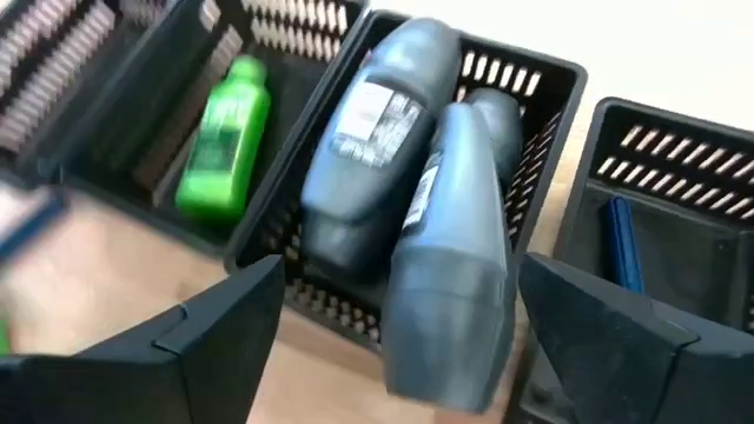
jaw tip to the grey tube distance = 2 centimetres
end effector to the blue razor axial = 8 centimetres
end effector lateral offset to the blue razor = right by 11 centimetres
